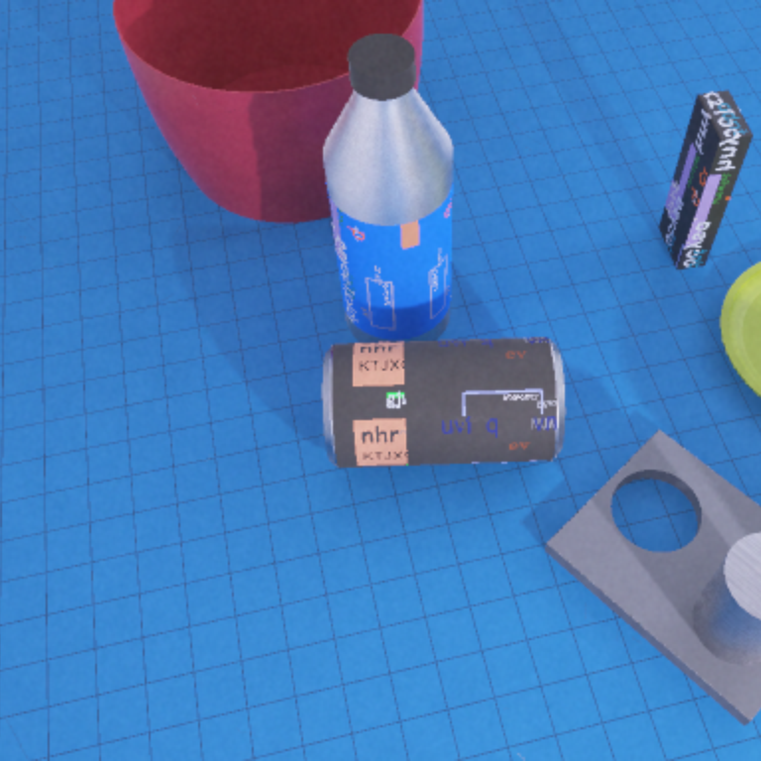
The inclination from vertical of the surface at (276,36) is 12 degrees.
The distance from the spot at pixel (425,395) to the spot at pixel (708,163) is 20.9 centimetres.
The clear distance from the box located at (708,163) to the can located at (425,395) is 12.3 centimetres.
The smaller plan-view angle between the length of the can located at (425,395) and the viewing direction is 85 degrees.
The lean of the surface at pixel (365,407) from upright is 56 degrees.
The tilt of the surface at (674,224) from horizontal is 90 degrees.
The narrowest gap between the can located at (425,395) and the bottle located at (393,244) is 2.2 centimetres.
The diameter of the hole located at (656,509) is 4.7 centimetres.
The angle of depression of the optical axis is 57 degrees.
